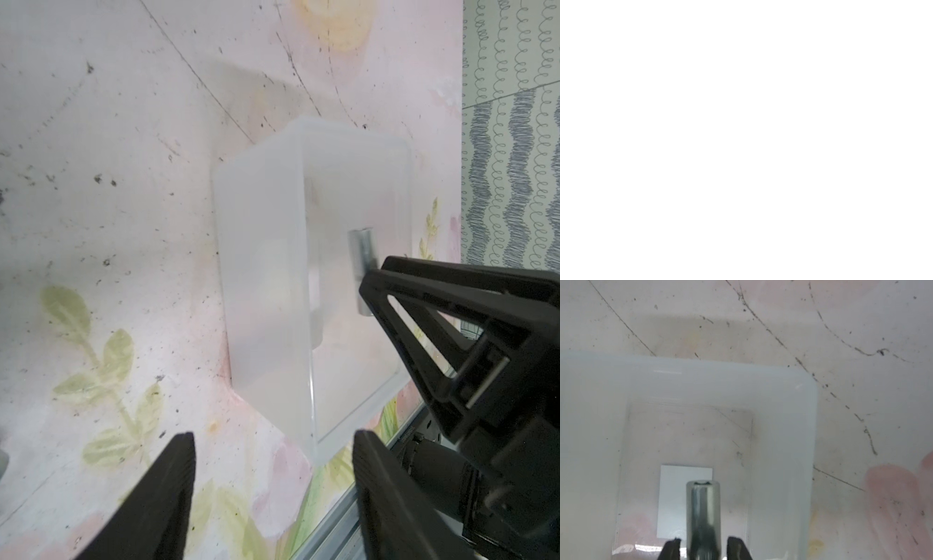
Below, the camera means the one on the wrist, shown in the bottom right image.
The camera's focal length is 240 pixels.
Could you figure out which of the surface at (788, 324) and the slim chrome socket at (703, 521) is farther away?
the surface at (788, 324)
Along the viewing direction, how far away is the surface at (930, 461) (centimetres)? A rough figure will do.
19 cm
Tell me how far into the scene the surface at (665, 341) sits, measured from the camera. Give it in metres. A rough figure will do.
0.16 m
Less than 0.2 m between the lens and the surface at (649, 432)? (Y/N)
Y
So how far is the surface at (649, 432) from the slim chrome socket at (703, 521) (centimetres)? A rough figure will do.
9 cm
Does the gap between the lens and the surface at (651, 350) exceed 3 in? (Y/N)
Y
